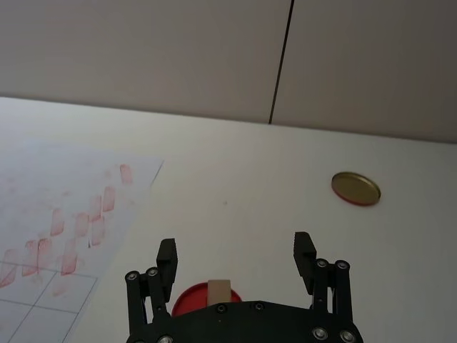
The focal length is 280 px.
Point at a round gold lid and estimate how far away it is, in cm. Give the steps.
Location: (353, 187)
Endpoints: (332, 180), (379, 198)
Span in pixels = √((379 − 332)² + (198 − 180)²) = 50 px
Physical span ≈ 6.4 cm
Depth = focal length × physical span ÷ span in pixels = 280 × 6.4 ÷ 50 = 35.8 cm
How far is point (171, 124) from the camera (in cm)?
45.7
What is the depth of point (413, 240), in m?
0.323
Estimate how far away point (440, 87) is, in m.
0.427
